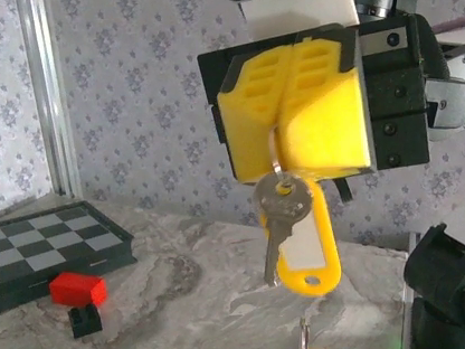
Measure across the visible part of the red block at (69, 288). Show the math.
Physical size: about 7.0 cm
Endpoints: (49, 286), (105, 294)
Size in pixels = sqrt((105 - 49)^2 + (294 - 286)^2) = 57 px
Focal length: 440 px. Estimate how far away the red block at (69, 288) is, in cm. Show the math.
Distance from the camera = focal length * physical size / size in pixels = 440 * 7.0 / 57 = 54.0 cm
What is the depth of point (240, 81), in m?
0.16
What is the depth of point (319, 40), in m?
0.17
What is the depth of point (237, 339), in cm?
51.9
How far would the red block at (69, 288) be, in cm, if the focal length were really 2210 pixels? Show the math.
Distance from the camera = focal length * physical size / size in pixels = 2210 * 7.0 / 57 = 271.4 cm
